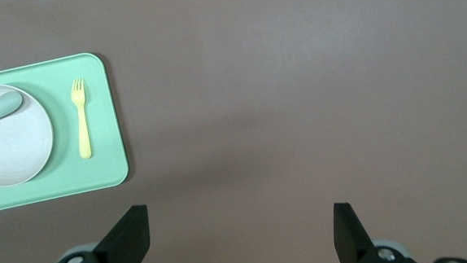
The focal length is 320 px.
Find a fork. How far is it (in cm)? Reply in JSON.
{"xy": [82, 117], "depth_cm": 61.5}
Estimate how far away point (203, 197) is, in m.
0.631
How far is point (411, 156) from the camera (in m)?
0.620
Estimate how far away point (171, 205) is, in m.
0.633
